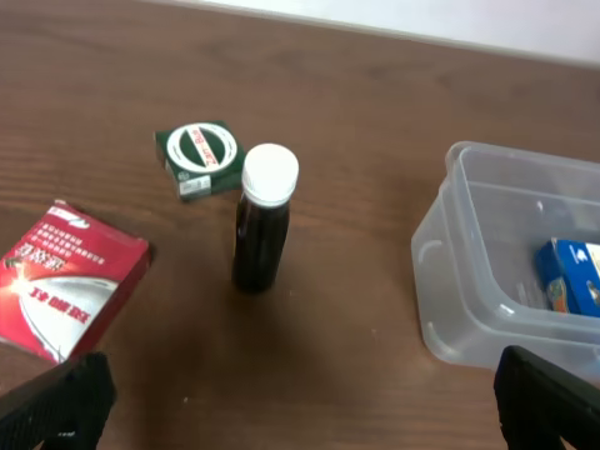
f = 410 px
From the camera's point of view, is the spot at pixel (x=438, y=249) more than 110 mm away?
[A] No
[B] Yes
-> [B] Yes
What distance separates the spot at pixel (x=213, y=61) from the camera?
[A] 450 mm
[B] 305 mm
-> [A] 450 mm
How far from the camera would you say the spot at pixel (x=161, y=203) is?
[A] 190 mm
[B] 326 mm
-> [B] 326 mm
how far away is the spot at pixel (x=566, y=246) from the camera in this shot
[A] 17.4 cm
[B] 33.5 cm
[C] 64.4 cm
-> [B] 33.5 cm
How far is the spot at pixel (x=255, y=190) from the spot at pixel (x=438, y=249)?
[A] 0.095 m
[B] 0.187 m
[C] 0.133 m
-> [C] 0.133 m
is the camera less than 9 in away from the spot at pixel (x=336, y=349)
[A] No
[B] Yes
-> [A] No
